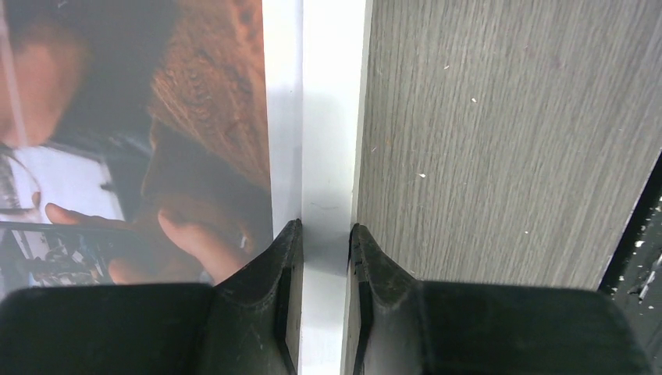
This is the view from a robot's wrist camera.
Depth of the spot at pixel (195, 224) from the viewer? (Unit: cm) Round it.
Depth: 21 cm.

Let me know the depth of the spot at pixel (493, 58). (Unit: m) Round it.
About 0.17 m from the camera.

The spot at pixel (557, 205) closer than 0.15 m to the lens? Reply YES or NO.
NO

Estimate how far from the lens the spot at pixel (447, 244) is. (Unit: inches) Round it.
9 in.

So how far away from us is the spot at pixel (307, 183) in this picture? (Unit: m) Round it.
Looks like 0.14 m.

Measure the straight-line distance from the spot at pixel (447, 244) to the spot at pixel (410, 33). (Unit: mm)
Just about 128 mm.

